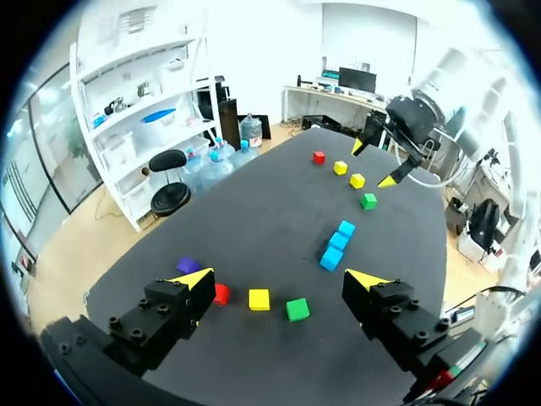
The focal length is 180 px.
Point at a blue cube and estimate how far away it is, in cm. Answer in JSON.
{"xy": [333, 255], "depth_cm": 30.7}
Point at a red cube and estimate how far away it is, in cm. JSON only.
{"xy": [318, 156], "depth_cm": 56.6}
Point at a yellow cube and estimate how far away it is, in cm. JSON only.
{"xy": [258, 296], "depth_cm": 25.5}
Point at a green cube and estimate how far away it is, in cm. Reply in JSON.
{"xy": [297, 308], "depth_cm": 24.0}
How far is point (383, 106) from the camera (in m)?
1.815
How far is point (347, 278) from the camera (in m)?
0.095
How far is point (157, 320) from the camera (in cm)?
4.7
